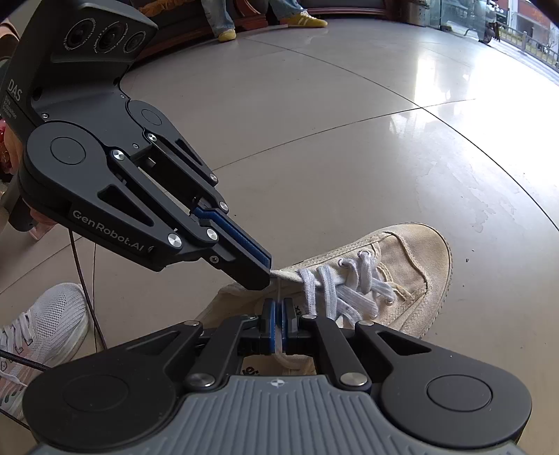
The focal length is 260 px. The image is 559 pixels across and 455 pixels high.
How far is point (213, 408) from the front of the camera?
0.05 meters

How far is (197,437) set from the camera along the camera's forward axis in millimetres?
39

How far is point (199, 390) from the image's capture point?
5.4 cm

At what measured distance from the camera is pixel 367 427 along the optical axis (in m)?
0.04

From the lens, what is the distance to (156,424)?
0.04 m

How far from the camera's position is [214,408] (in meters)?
0.05

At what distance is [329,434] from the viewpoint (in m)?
0.04

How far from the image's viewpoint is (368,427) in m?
0.04

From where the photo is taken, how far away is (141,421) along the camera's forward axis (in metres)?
0.04
